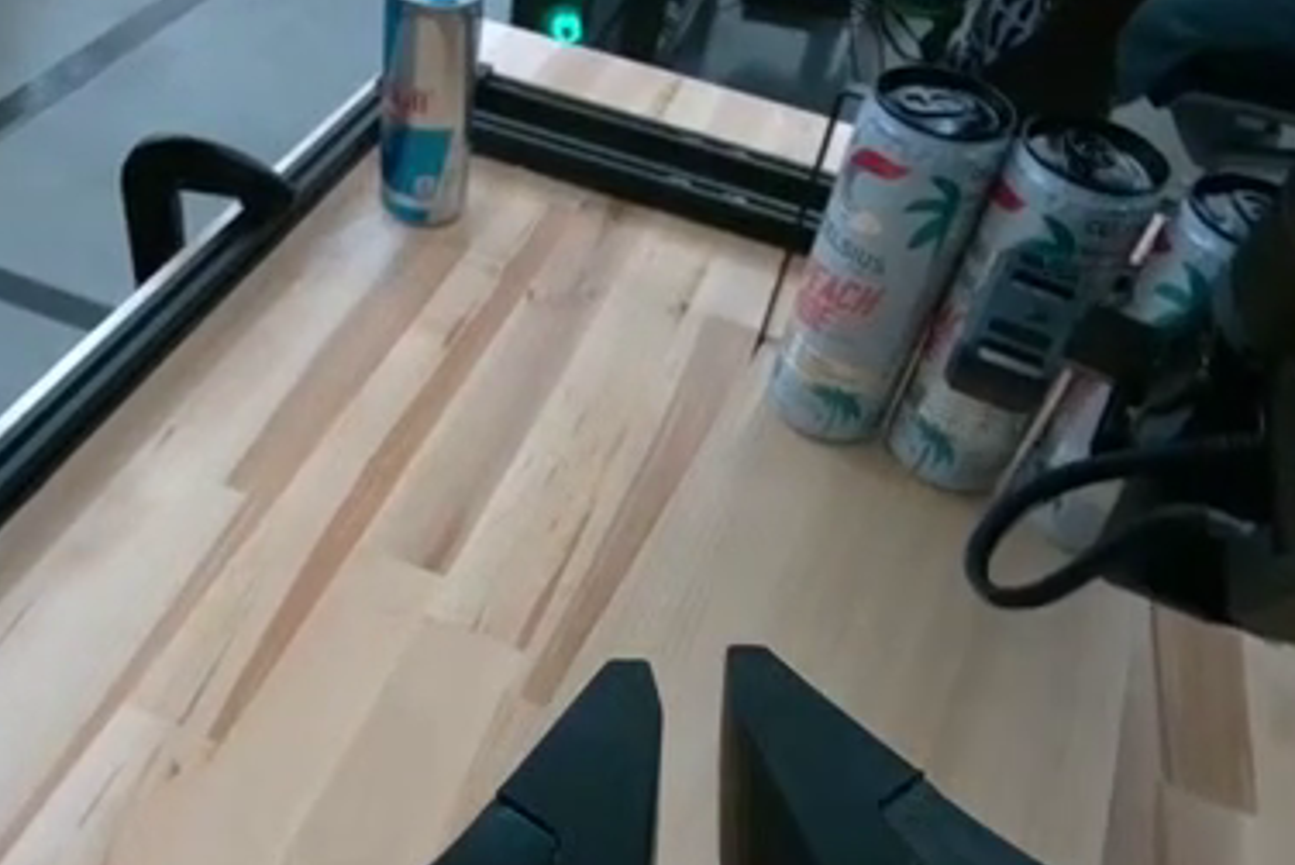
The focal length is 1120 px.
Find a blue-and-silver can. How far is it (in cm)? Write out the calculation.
Location: (428, 98)
Endpoints: (379, 92), (469, 100)
Apparent span = √((469 - 379)² + (100 - 92)²) = 90 px
Real span ≈ 5.0 cm
Depth = focal length × real span / apparent span = 1120 × 5.0 / 90 = 62.2 cm
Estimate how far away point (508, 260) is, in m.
0.663
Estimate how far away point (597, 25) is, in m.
2.112
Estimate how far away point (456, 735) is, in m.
0.445
